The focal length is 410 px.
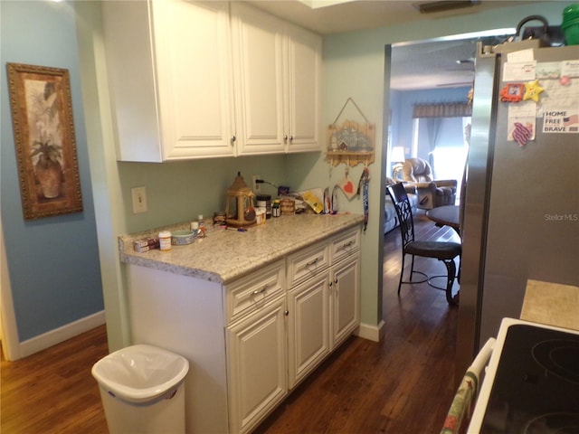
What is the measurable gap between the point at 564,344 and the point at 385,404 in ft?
4.63

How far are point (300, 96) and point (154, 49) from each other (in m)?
1.10

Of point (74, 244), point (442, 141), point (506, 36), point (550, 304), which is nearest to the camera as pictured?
point (550, 304)

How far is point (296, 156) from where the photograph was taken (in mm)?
2980

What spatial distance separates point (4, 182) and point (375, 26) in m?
2.50

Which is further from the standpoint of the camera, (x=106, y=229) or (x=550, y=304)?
(x=106, y=229)

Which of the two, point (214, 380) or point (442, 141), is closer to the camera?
point (214, 380)

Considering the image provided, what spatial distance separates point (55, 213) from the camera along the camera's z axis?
2.79 meters

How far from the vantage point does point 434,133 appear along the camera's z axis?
8750 mm

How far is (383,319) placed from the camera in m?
3.20

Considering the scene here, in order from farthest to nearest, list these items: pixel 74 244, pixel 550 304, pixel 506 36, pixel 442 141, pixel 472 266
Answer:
pixel 442 141 → pixel 74 244 → pixel 506 36 → pixel 472 266 → pixel 550 304

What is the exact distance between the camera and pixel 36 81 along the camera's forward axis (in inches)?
104

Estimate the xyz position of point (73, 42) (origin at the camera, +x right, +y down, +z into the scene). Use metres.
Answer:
(-1.49, -1.20, 2.81)

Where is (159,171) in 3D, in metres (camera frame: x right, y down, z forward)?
(-0.68, -0.24, 2.14)

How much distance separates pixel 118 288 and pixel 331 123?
173cm

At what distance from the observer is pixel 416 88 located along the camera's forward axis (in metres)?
8.34

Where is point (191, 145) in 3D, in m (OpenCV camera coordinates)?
(-0.45, -0.33, 1.88)

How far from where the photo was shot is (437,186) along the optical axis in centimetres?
769

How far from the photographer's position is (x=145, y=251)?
192 centimetres

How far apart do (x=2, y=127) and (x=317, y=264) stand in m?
2.09

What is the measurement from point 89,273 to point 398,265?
3142mm

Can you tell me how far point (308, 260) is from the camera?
2193mm

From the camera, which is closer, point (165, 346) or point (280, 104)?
point (165, 346)
